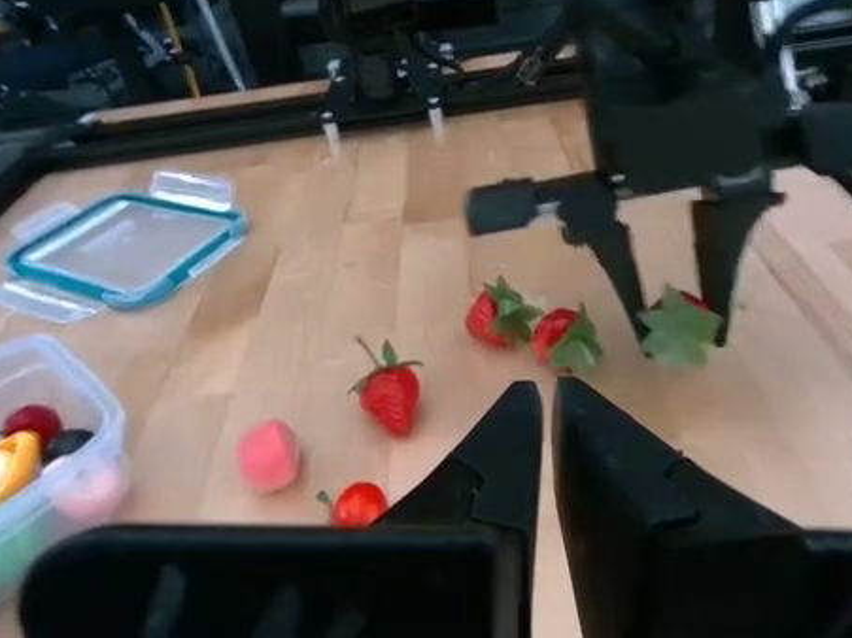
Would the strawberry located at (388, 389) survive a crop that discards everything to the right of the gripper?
yes
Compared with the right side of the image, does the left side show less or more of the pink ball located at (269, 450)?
more
